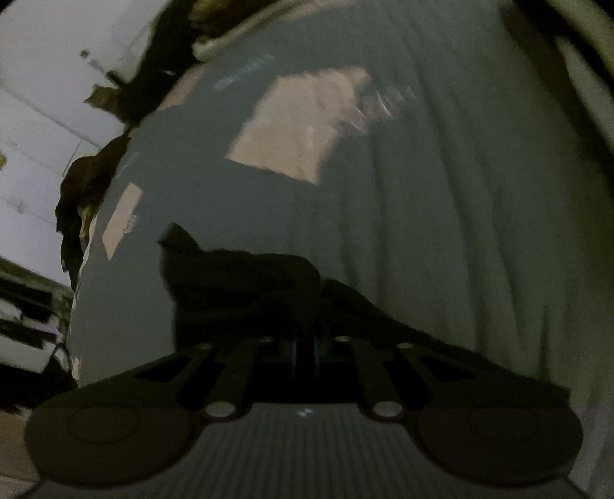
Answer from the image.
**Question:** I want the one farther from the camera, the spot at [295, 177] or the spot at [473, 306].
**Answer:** the spot at [295, 177]

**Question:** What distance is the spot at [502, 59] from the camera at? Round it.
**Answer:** 20 cm

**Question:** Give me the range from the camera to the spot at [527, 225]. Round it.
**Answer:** 16 cm

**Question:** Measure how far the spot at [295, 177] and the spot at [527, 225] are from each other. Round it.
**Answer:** 23 cm

